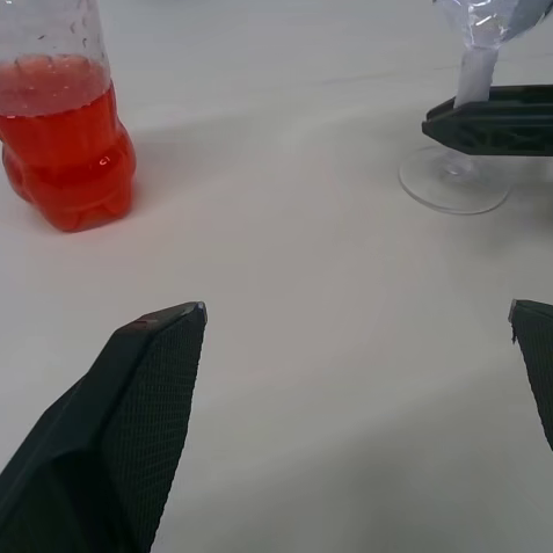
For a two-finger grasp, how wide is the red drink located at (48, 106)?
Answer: 2.5 in wide.
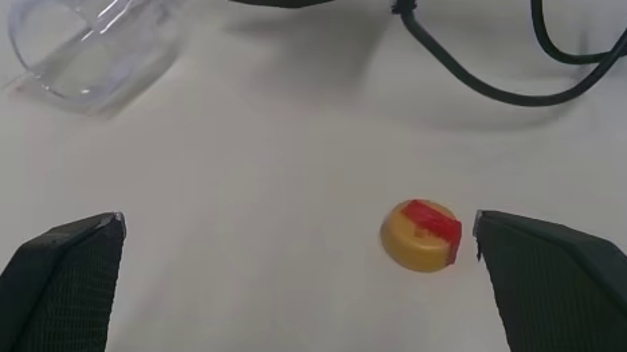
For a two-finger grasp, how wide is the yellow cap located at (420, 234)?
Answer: 1.2 in wide.
